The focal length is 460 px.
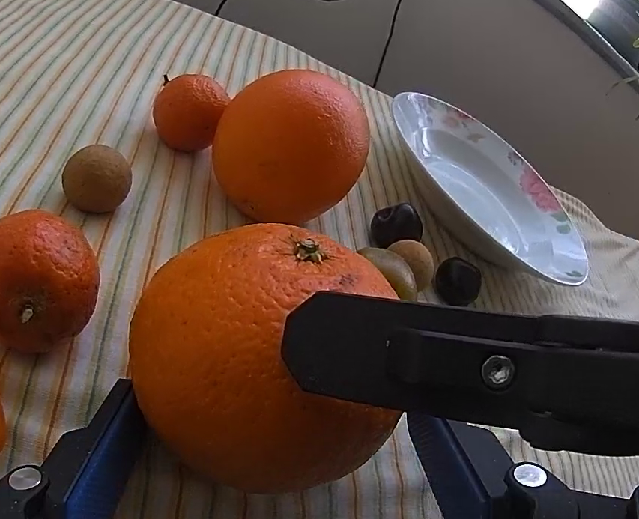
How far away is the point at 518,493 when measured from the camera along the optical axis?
6.8cm

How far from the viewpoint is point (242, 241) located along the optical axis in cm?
10.3

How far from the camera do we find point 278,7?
0.480m

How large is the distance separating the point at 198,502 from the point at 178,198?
119 millimetres

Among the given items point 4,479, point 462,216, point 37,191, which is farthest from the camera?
point 462,216

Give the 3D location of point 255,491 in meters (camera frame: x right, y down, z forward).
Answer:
(-0.014, 0.052, 0.093)

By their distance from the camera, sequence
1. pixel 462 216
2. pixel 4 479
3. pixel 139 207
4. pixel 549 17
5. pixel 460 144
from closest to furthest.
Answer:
1. pixel 4 479
2. pixel 139 207
3. pixel 462 216
4. pixel 460 144
5. pixel 549 17

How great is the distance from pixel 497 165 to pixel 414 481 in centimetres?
27.5

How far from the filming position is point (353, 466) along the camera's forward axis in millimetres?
98

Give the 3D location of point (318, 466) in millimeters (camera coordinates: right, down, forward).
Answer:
(0, 43, 90)

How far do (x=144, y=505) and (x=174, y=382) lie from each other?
0.042 metres

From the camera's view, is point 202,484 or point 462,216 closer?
point 202,484

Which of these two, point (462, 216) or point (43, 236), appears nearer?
point (43, 236)

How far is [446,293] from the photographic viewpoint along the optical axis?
0.218 metres

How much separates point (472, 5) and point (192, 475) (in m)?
0.571

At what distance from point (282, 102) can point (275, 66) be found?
0.156m

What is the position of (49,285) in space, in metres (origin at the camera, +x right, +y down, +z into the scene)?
(-0.066, 0.006, 0.098)

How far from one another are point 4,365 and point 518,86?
25.41 inches

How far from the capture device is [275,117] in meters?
0.167

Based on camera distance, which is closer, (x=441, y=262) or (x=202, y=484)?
(x=202, y=484)

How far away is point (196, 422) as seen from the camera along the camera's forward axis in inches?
3.32

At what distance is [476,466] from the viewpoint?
77 mm

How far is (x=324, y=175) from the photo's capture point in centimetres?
17.8
